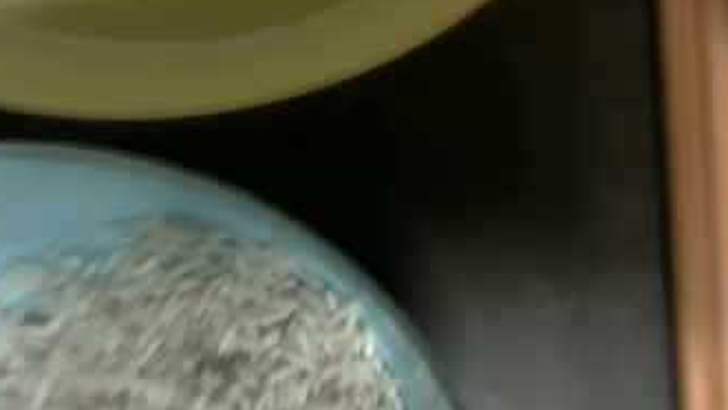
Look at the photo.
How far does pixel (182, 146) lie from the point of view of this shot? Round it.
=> 14 centimetres
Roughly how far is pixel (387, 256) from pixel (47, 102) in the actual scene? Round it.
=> 6 centimetres
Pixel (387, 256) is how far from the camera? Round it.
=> 14 centimetres
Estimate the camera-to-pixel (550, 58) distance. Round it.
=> 13 centimetres
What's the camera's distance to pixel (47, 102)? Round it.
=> 12 centimetres
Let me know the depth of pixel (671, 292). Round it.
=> 14 centimetres
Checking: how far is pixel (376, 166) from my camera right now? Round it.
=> 14 centimetres
